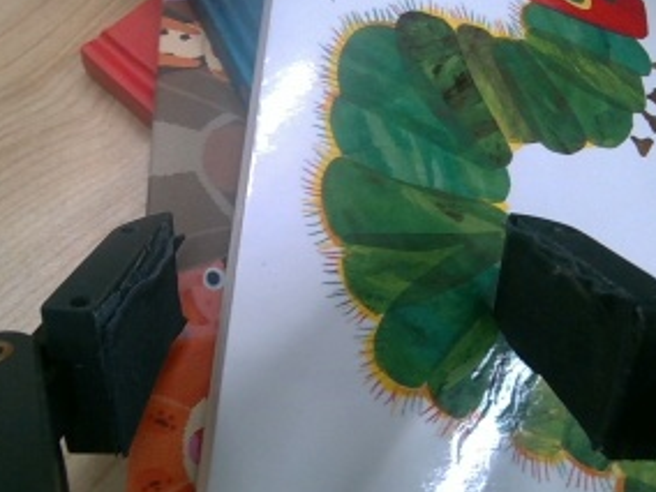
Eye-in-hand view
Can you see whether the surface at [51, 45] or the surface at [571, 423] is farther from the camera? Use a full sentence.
Between the surface at [51, 45] and the surface at [571, 423], the greater distance from the camera belongs to the surface at [51, 45].
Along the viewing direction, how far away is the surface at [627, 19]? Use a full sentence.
The distance between the lens and the surface at [627, 19] is 15.1 cm.
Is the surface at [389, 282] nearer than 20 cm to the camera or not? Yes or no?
yes
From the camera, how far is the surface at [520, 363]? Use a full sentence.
From the lens, the surface at [520, 363] is about 9.8 cm away.
